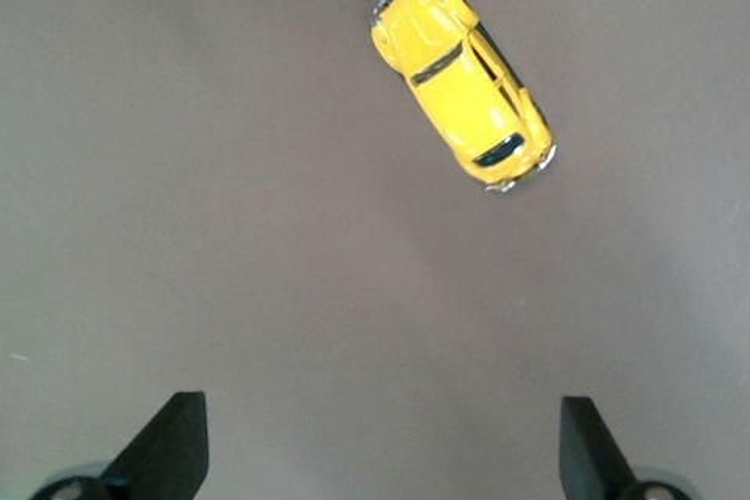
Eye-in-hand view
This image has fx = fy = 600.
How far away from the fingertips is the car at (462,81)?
Roughly 15.7 cm
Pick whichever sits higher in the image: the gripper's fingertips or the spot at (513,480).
The gripper's fingertips
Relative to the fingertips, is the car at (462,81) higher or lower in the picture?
Higher
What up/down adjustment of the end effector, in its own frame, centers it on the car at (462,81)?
Up 9.5 cm
